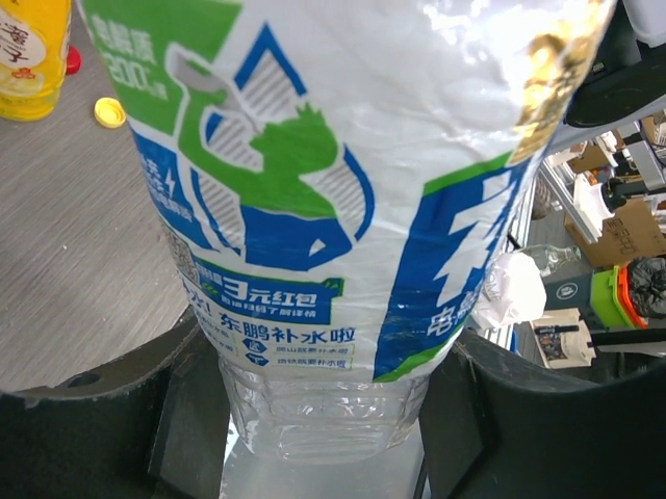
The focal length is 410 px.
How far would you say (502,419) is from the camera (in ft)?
0.216

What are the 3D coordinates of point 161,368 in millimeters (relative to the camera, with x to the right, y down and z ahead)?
(-34, 23, 81)

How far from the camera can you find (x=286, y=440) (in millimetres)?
121

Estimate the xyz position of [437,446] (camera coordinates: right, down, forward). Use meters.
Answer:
(0.027, 0.051, 0.106)

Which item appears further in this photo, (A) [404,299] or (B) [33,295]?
(B) [33,295]

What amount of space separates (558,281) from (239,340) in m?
3.126

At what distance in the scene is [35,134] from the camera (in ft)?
1.280

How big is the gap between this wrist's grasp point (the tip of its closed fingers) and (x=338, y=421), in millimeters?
47

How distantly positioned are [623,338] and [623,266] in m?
0.633

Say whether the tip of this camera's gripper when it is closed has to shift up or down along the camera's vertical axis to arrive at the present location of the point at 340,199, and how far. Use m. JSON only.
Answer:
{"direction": "up", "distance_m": 0.026}

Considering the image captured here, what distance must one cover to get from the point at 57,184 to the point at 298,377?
1.327 feet

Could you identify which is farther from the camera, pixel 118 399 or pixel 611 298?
pixel 611 298

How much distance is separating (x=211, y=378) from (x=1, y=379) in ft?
1.101

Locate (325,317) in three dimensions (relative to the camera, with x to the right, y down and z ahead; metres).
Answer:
(-0.002, 0.013, 0.078)

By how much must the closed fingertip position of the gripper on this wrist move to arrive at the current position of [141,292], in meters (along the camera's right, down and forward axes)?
(-0.195, 0.024, 0.268)

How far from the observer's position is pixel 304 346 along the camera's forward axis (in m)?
0.086

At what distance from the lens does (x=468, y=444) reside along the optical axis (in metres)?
0.082

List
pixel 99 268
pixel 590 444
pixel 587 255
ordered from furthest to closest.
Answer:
pixel 587 255
pixel 99 268
pixel 590 444

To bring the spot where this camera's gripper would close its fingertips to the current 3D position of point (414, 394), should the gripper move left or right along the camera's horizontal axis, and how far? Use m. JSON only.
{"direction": "right", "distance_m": 0.025}

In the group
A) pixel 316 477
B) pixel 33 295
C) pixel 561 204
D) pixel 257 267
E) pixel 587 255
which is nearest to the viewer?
pixel 257 267

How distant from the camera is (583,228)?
1.274m

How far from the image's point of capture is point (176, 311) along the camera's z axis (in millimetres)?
435

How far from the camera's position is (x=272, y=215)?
62 millimetres

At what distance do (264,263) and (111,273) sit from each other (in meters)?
0.396

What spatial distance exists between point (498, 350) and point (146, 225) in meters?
0.423

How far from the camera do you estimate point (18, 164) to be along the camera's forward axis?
0.375m
